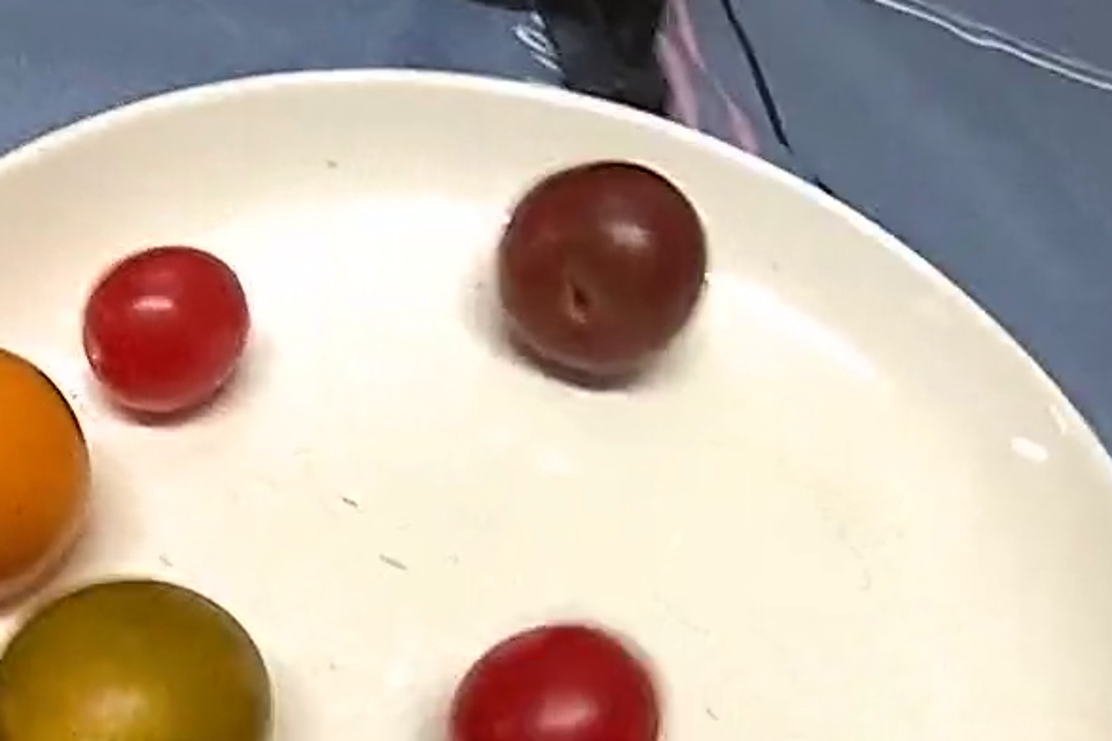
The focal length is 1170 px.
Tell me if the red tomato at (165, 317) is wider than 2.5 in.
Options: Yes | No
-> No
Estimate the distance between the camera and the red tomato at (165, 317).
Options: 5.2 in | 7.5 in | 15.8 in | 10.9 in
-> 7.5 in
